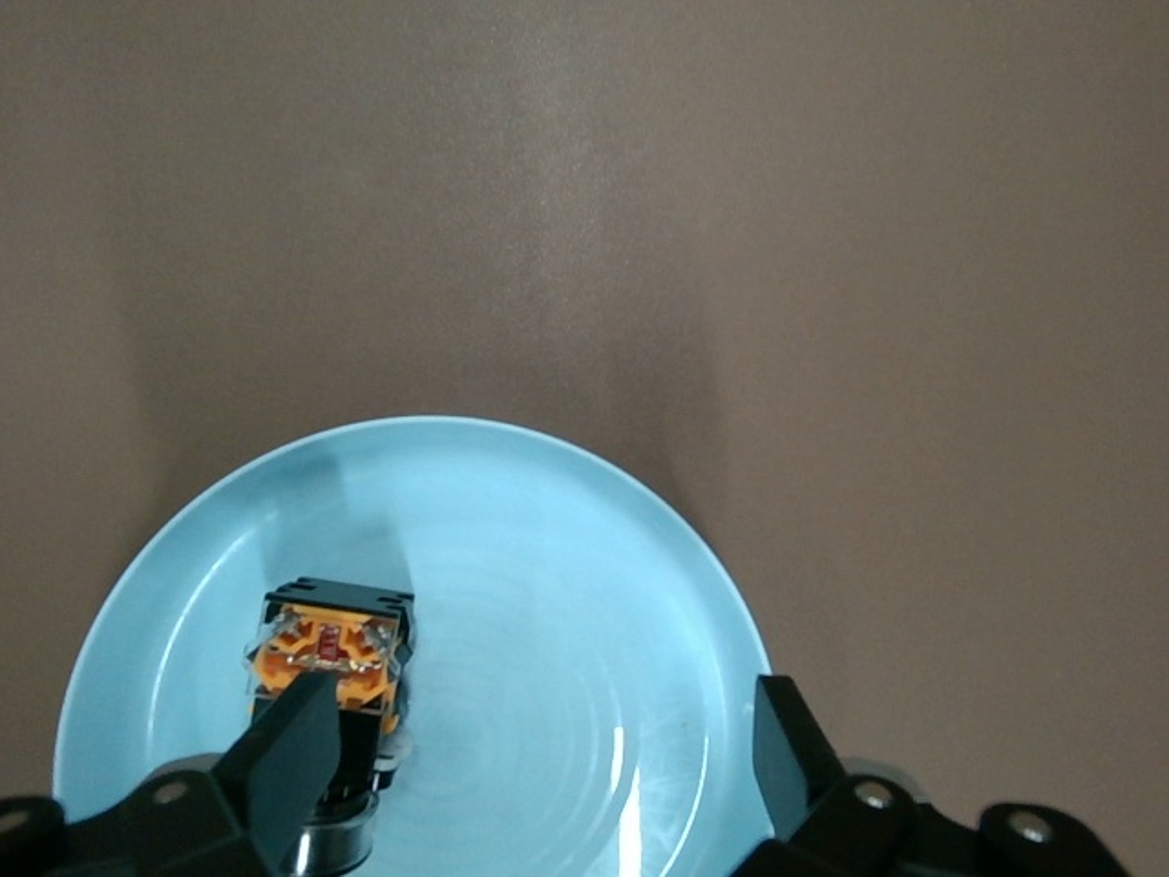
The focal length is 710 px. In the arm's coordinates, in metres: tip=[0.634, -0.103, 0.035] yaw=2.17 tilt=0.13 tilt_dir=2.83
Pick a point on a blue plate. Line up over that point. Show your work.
Blue plate: at (587, 665)
Spot straight below the gripper: (540, 666)
Error right in the picture ≈ 0.013 m
Error up in the picture ≈ 0.000 m
Picture right, in the arm's axes = (cos(yaw), sin(yaw)) = (cos(2.17), sin(2.17)) = (-0.564, 0.826)
Picture up, in the arm's axes = (-sin(yaw), cos(yaw)) = (-0.826, -0.564)
Move = error right · picture right + error up · picture up = 0.013 · (-0.564, 0.826) + 0.000 · (-0.826, -0.564) = (-0.007, 0.011) m
Target = tip + move = (0.634, -0.103) + (-0.007, 0.011) = (0.627, -0.092) m
Length of the move = √((-0.007)² + 0.011²) = 0.013 m
Lined up already (within 0.02 m)? 0.013 < 0.02, so yes
